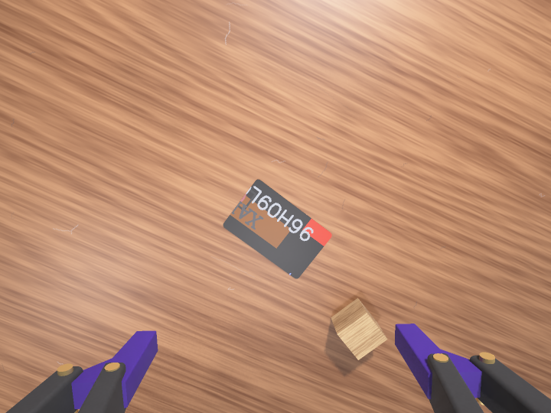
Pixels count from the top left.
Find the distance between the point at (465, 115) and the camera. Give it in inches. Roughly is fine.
13 in

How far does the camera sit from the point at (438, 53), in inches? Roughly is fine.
13 in

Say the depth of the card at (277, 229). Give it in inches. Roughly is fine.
14 in

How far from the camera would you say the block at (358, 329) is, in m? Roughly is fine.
0.34 m

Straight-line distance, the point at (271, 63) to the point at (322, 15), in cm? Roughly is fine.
6 cm

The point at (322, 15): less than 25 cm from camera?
No

